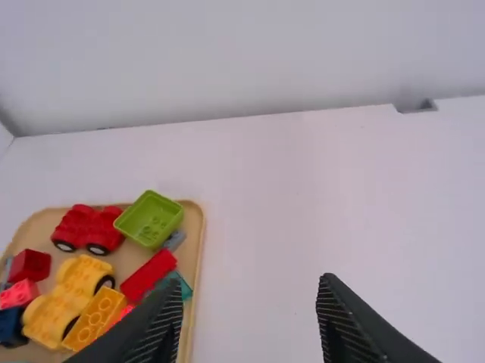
Q1. Before grasping the yellow brick at 97,318, what lateral and vertical alignment move is needed?
A1. left by 0.159 m; down by 0.189 m

Q2. Estimate the left/right move needed to align the gripper with the green open block.
A2. left by 0.125 m

Q3. What's the camera depth reading for the yellow brick at 97,318?
A3. approximately 0.307 m

Q4. How far is the fingertip position from the long red brick at 149,276?
A4. approximately 0.261 m

Q5. How far ahead of the fingertips, along the gripper's axis, is the green open block?
A5. approximately 0.246 m

